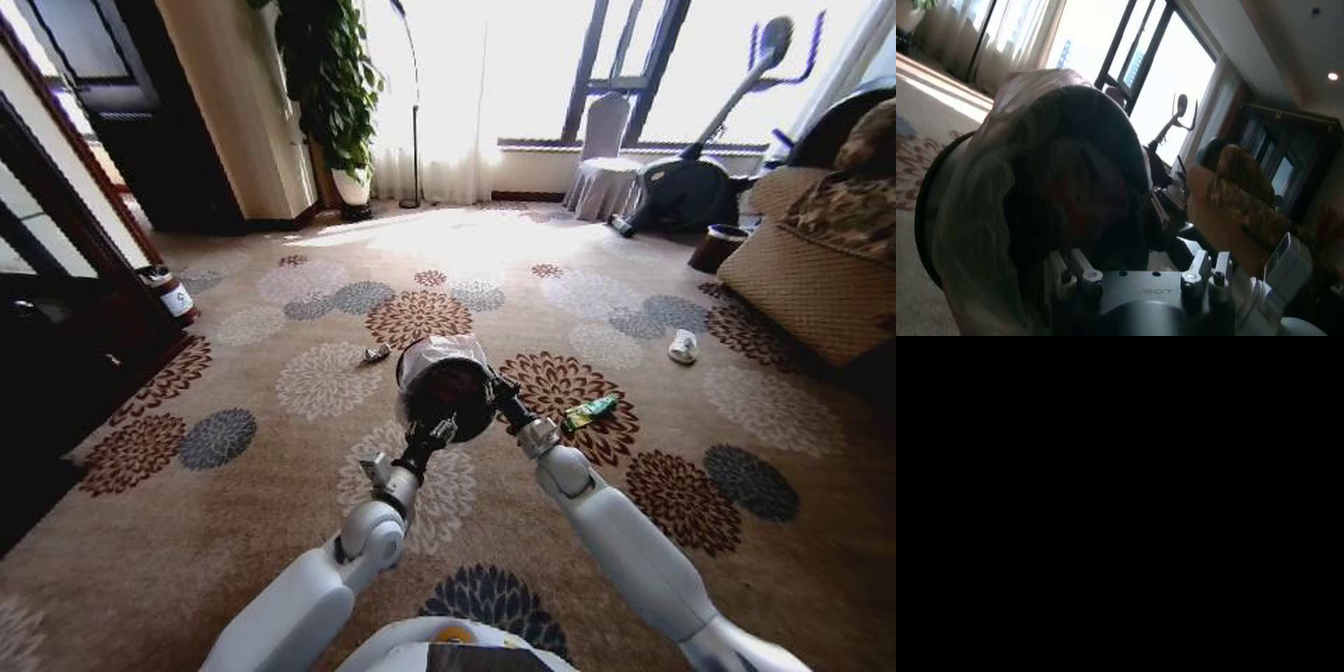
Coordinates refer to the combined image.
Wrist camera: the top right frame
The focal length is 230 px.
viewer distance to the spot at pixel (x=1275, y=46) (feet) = 11
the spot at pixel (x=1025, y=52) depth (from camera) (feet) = 9
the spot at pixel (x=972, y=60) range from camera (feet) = 8
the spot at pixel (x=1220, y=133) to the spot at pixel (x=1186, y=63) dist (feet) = 4
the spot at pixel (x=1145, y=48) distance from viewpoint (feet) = 12
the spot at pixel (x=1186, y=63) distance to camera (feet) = 14
